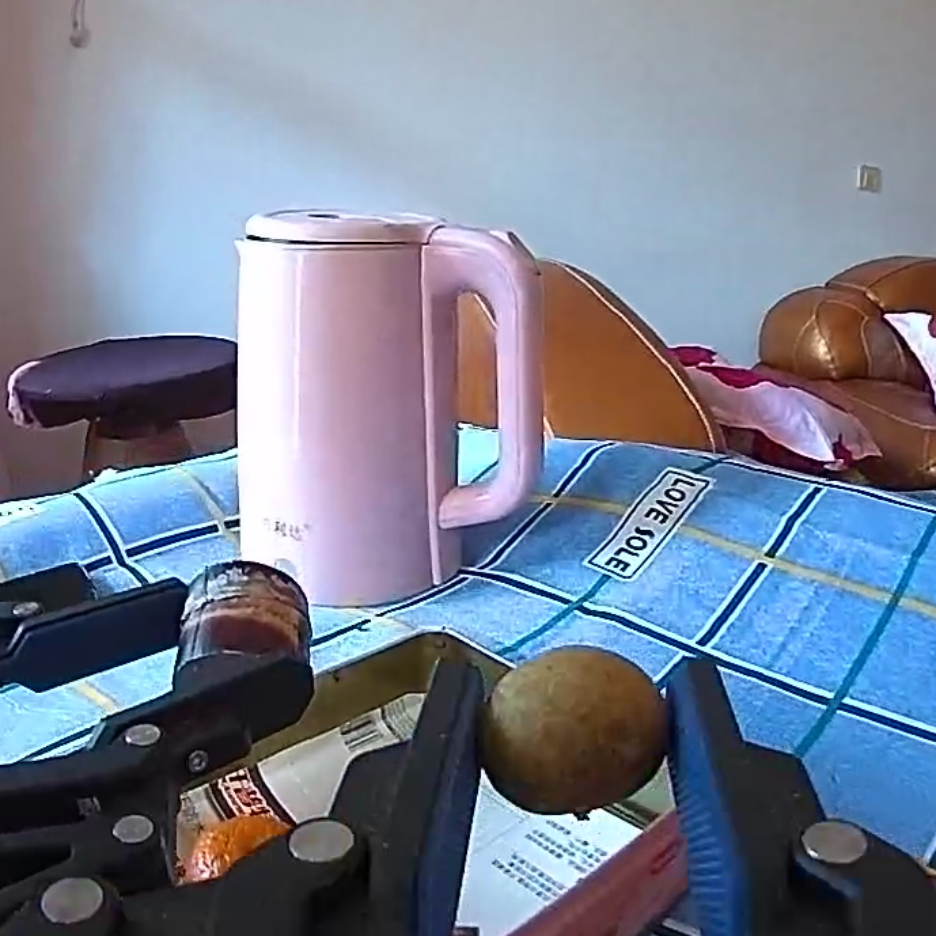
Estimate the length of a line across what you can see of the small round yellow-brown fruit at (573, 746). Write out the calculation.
True size ≈ 2.3 cm
Opposite edges: (573, 647), (573, 813)
Apparent size = 813 - 647 = 166 px
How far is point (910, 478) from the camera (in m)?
1.93
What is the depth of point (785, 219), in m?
2.60
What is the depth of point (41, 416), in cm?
159.6
